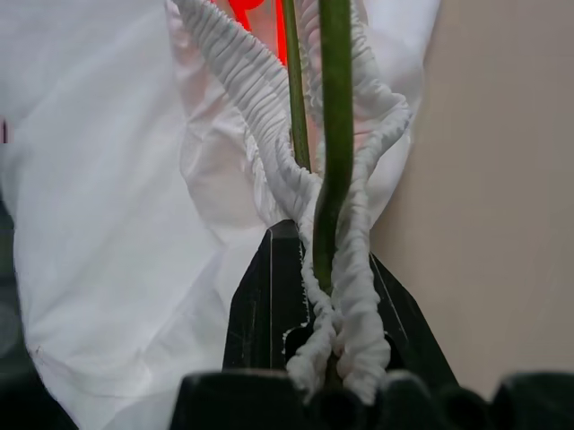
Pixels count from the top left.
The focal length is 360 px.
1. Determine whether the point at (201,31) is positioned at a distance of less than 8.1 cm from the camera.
no
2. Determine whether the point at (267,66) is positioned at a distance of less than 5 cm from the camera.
no
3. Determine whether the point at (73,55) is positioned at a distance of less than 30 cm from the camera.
yes
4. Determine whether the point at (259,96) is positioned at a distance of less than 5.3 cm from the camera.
no
